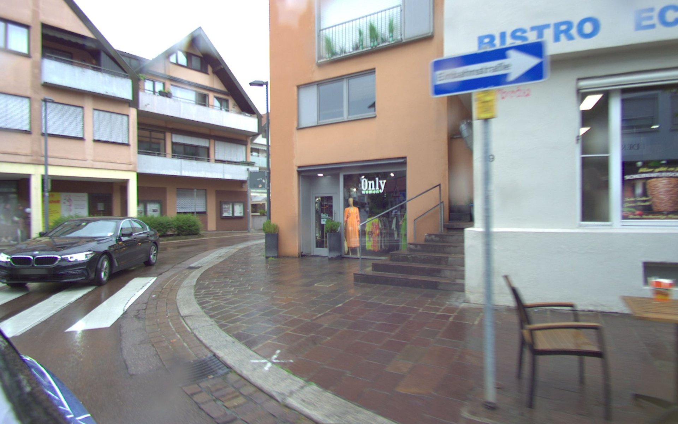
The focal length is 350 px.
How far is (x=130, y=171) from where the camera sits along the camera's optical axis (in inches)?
740

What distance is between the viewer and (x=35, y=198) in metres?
15.9

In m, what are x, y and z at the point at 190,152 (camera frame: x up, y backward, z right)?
(4.49, -27.66, -11.20)

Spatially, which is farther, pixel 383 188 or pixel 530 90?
pixel 383 188

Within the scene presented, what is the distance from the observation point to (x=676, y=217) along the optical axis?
452 centimetres

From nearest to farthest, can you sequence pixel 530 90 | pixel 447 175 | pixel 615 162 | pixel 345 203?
pixel 530 90
pixel 615 162
pixel 447 175
pixel 345 203

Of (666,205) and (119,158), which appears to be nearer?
(666,205)

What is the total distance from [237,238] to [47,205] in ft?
32.6

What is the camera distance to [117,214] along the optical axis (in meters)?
20.7

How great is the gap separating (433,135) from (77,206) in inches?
771

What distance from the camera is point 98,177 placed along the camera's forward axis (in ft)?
58.2

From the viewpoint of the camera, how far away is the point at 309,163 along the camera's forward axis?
11378mm

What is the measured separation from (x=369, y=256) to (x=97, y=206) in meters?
18.3

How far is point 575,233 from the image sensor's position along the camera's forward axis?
4775 mm

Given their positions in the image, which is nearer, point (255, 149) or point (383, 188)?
point (383, 188)

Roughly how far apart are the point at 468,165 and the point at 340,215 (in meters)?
4.18

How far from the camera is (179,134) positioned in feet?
77.3

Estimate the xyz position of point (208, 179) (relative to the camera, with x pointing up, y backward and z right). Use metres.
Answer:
(2.05, -23.79, -8.47)

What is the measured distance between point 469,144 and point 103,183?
789 inches

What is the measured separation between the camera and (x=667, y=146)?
32.2 ft

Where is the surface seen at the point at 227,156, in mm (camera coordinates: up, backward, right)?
(3916, -26325, -7930)

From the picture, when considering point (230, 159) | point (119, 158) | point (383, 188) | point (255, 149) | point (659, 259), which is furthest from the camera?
point (255, 149)

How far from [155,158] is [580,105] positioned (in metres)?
26.4
